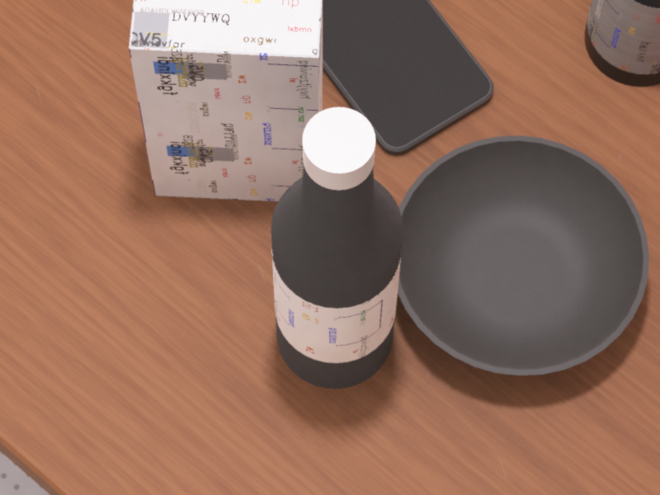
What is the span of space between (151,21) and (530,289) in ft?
0.839

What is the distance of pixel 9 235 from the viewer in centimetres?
109.1

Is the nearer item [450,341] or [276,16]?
[276,16]

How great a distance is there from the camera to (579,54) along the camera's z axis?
1134 mm

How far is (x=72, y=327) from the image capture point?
1.071 m

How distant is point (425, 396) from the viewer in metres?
1.058

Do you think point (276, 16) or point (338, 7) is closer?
point (276, 16)

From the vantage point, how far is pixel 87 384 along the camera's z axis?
1.059 m

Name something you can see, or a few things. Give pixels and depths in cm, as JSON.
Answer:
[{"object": "bowl", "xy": [520, 255], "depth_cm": 108.3}]

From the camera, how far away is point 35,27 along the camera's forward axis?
1138mm

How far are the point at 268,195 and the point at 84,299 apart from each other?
110 mm

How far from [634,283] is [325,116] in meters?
0.257

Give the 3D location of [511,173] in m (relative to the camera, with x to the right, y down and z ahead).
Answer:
(0.095, -0.039, 1.088)

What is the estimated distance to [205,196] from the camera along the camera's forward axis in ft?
3.599

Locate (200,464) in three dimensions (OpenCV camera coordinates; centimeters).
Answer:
(-6.5, 10.9, 104.3)

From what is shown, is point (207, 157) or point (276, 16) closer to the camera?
point (276, 16)

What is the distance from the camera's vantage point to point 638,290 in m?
1.043

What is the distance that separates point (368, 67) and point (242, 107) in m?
0.142
